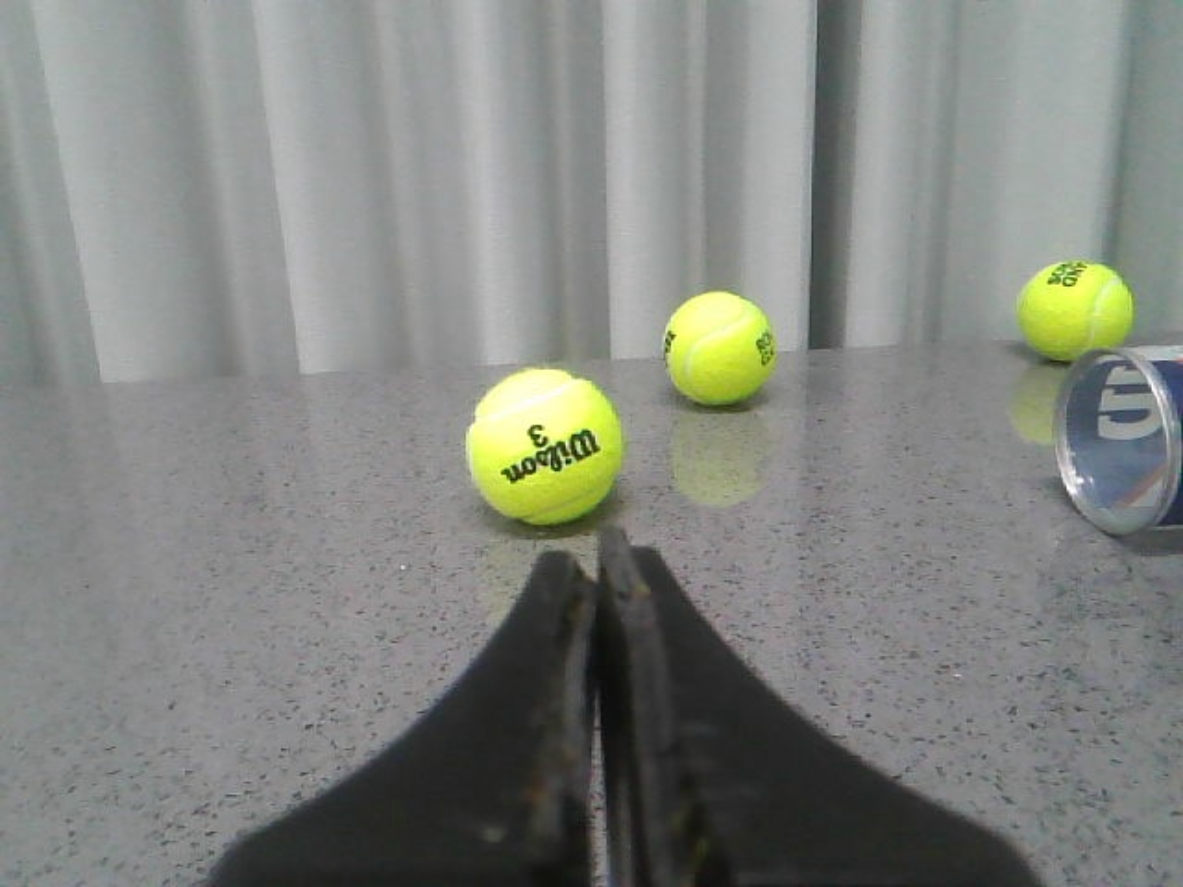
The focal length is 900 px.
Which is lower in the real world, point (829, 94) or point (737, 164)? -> point (737, 164)
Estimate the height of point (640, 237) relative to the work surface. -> around 8.7 cm
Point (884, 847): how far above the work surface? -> around 12.7 cm
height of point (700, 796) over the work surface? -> around 12.6 cm
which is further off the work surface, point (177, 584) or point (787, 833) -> point (787, 833)
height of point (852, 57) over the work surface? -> around 19.9 cm
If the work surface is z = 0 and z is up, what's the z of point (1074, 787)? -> around 0.0 cm
